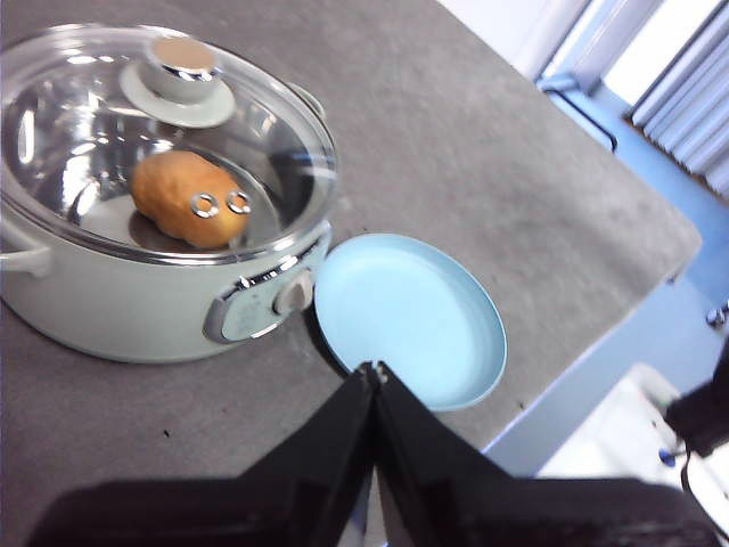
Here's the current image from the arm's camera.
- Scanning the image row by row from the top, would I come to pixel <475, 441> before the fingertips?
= no
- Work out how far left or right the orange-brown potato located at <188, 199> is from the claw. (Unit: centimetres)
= 13.3 to the left
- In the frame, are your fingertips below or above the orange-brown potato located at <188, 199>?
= below
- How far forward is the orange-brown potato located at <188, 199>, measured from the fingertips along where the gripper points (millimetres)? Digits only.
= 253
